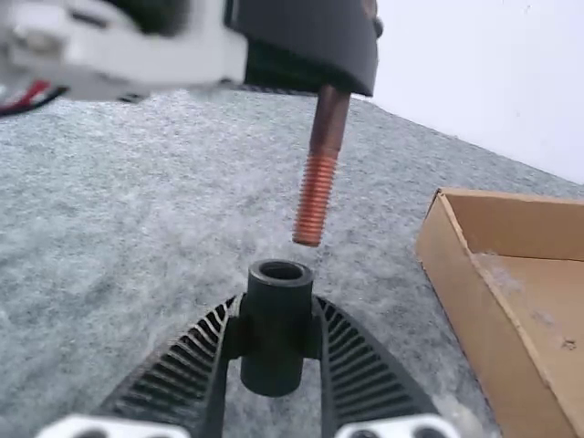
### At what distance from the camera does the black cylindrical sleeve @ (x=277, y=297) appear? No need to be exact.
The camera sees the black cylindrical sleeve @ (x=277, y=297) at a depth of 11 centimeters.

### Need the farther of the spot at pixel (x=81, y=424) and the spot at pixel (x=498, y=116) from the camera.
Between the spot at pixel (x=81, y=424) and the spot at pixel (x=498, y=116), the object deeper in the scene is the spot at pixel (x=498, y=116).

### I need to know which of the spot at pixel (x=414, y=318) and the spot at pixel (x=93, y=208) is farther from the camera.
In terms of distance to the camera, between the spot at pixel (x=414, y=318) and the spot at pixel (x=93, y=208) the larger belongs to the spot at pixel (x=93, y=208).

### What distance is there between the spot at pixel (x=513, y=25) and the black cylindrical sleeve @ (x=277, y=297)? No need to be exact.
Measured point to point, the spot at pixel (x=513, y=25) and the black cylindrical sleeve @ (x=277, y=297) are 35 centimeters apart.

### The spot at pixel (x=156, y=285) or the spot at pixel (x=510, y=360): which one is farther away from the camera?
Given the spot at pixel (x=156, y=285) and the spot at pixel (x=510, y=360), the farther one from the lens is the spot at pixel (x=156, y=285).

